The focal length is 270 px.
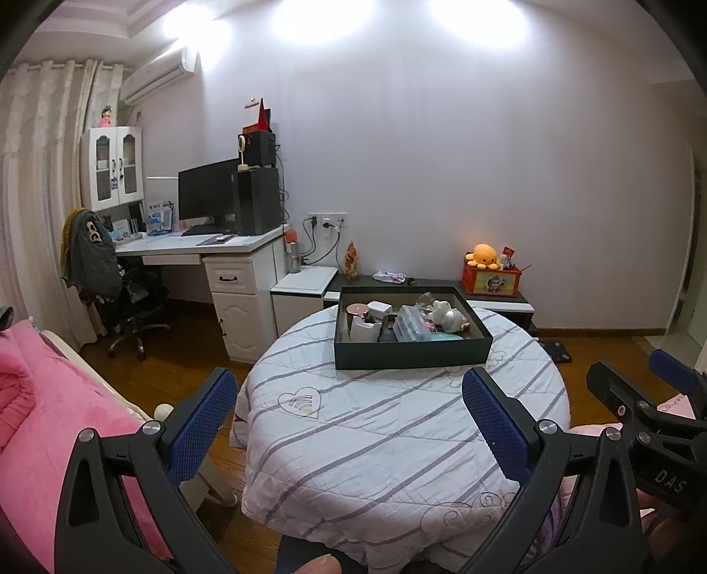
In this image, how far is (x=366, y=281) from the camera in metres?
1.633

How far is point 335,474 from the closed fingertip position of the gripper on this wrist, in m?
0.225

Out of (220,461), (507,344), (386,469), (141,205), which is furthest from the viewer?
(141,205)

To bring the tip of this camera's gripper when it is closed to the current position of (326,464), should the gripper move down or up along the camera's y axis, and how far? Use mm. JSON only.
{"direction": "down", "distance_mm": 174}

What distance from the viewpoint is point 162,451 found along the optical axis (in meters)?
0.058

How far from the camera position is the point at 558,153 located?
3.893 ft

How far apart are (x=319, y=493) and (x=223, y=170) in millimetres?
1744

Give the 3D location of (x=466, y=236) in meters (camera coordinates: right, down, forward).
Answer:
(0.736, -0.331, 1.538)

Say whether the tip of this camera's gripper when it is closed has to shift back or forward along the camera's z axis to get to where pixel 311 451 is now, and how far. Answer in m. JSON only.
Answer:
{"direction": "forward", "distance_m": 0.167}

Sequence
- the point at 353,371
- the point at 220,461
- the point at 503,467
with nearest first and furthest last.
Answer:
the point at 503,467, the point at 353,371, the point at 220,461

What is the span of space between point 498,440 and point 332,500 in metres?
0.259

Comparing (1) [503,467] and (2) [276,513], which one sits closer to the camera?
(1) [503,467]

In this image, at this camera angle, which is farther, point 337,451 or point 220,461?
point 220,461

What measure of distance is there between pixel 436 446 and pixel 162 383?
1.630 metres

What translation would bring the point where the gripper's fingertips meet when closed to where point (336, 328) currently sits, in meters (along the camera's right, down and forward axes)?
(-0.018, 0.034, 0.360)

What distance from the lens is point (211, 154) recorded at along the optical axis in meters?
1.609

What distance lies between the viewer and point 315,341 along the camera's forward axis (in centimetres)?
52.7

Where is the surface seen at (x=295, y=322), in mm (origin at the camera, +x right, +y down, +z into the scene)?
(-296, 182, 1539)

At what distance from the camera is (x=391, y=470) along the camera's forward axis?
26.8 centimetres

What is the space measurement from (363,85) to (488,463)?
5.825ft

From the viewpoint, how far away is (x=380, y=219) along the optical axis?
5.247ft

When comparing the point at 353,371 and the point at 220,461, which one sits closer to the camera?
the point at 353,371

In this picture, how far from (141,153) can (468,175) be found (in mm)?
2616

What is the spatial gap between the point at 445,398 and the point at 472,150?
149.4 centimetres

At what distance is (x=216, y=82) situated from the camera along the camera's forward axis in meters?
1.383

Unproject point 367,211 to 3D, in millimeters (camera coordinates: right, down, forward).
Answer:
(126, -480, 1594)

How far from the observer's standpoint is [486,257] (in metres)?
1.364
